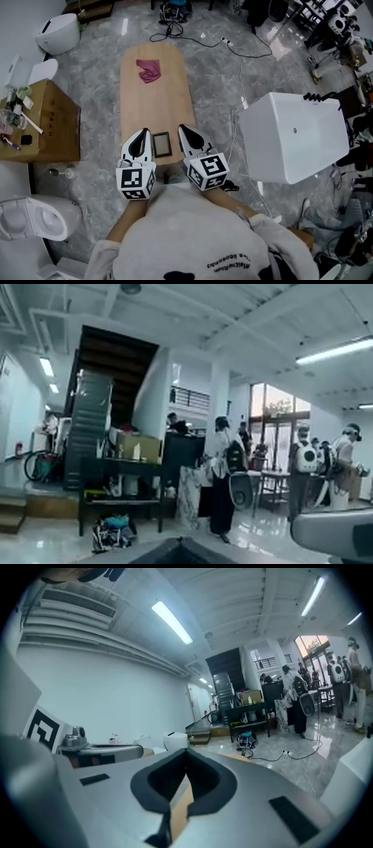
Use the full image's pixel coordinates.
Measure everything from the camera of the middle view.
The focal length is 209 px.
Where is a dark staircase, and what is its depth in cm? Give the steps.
Position in the image: (124, 371)
Edges: (74, 361), (140, 386)
Size in the image = sqrt((140 - 74)^2 + (386 - 361)^2) = 71 px
True size: about 128.9 cm
Depth = focal length * true size / size in the image = 209 * 128.9 / 71 = 379.4 cm
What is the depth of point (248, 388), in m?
5.313
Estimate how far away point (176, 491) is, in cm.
313.3
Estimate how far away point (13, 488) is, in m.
2.292
